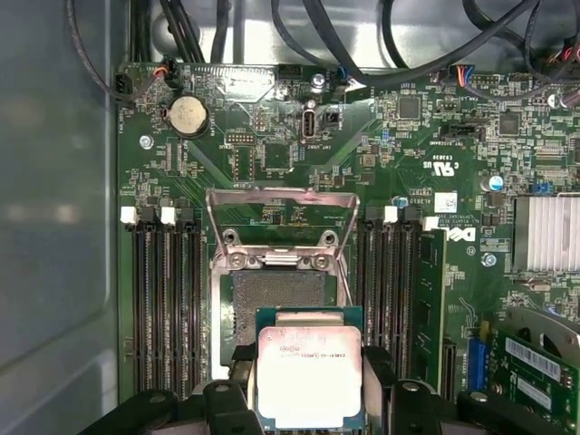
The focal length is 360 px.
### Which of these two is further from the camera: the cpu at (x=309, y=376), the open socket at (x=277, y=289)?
The open socket

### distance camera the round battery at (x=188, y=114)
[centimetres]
19.4 cm

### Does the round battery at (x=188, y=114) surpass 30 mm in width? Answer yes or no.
No

